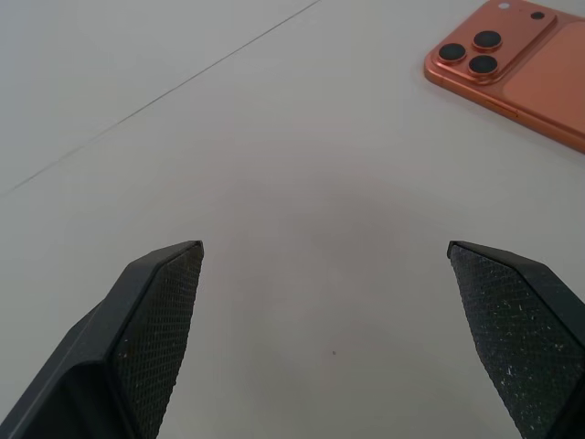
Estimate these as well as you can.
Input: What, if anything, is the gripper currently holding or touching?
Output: Nothing; it is empty.
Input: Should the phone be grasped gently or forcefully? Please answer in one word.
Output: Gently
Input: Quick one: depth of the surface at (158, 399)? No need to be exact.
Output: ~69 millimeters
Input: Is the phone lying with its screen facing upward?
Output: No, the phone is lying with its back and cameras facing upward.
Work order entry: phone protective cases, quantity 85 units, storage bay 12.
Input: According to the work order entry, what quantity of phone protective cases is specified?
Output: 85 units
